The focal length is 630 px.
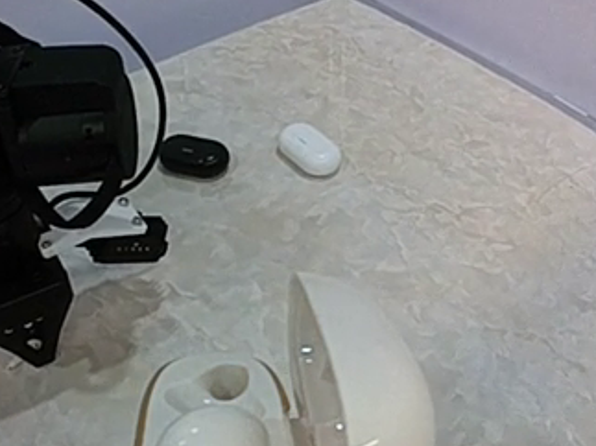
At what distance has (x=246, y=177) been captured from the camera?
1.836ft

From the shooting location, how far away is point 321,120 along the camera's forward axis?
0.62m

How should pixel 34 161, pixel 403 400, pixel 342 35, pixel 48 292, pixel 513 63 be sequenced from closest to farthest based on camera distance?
pixel 403 400 → pixel 34 161 → pixel 48 292 → pixel 513 63 → pixel 342 35

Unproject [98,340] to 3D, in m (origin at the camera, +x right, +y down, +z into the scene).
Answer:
(-0.143, 0.086, 0.435)

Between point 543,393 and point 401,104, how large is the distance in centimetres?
34.2

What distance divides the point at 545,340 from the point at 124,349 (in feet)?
0.99

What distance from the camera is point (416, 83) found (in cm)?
66.5

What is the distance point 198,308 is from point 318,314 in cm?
38.1

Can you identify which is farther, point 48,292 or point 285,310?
point 285,310

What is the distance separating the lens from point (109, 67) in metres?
0.29

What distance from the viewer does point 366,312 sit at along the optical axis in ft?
0.29

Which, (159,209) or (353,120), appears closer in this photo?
(159,209)

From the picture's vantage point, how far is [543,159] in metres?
0.57

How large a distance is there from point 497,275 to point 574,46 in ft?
1.00

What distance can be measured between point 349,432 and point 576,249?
1.568 ft

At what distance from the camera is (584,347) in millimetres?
426

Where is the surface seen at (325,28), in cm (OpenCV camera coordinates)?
(3.8, -24.0, 75.7)

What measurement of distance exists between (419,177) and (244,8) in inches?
15.55

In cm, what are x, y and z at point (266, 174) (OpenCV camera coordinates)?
(-2.8, -4.4, 56.2)

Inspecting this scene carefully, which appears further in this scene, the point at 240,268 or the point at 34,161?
the point at 240,268

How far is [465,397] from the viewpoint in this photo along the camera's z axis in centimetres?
40.2

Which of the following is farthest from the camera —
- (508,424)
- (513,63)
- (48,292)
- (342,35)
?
(342,35)

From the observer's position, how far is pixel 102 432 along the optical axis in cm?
38.2
